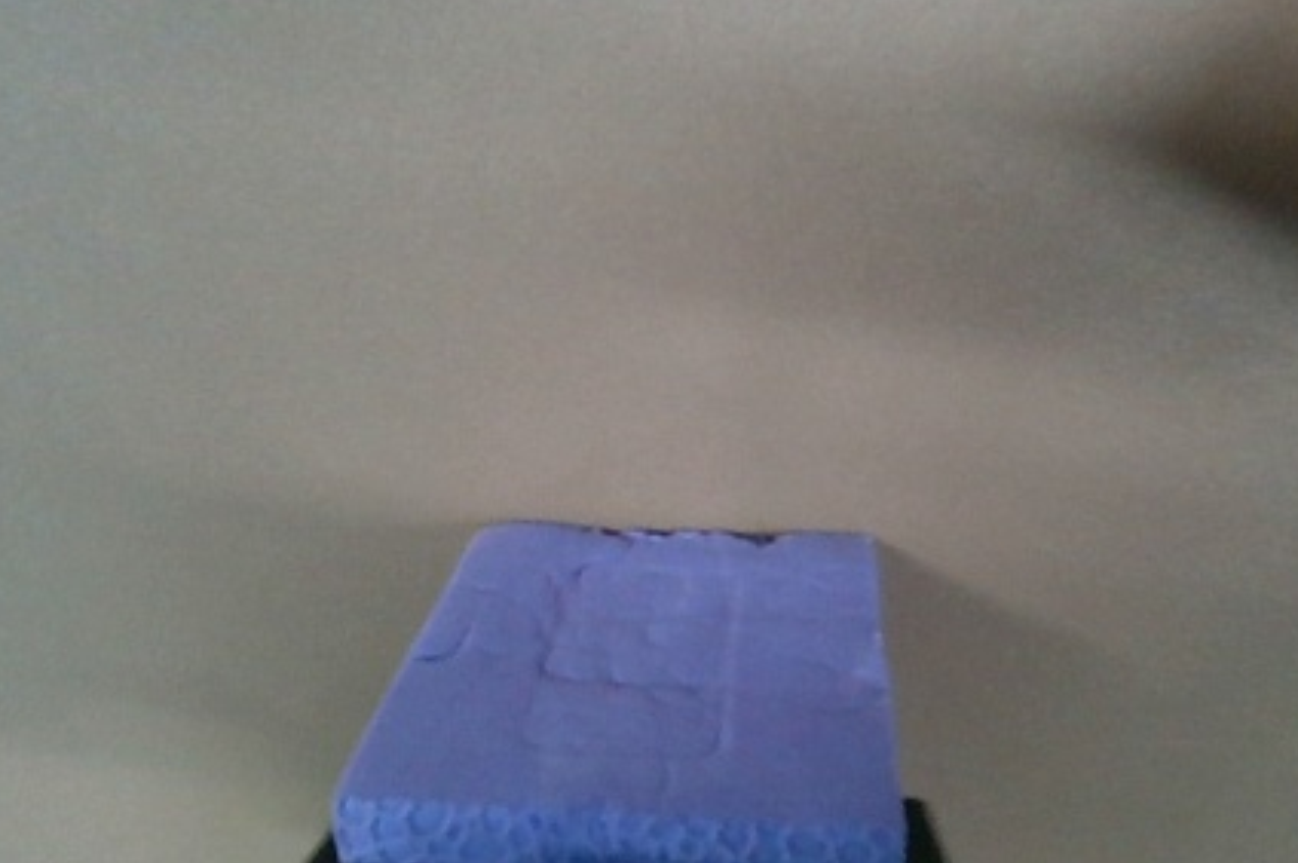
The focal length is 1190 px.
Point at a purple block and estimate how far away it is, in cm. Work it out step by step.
Pixel: (619, 800)
Edge pixels: (338, 841), (901, 841)
Size in the image = 901 - 338 = 563 px
Actual size ≈ 5.9 cm
Depth = focal length * actual size / size in the image = 1190 * 5.9 / 563 = 12.5 cm
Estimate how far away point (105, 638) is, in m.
0.192
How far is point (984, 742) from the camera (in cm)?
18.7
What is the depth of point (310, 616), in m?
0.187
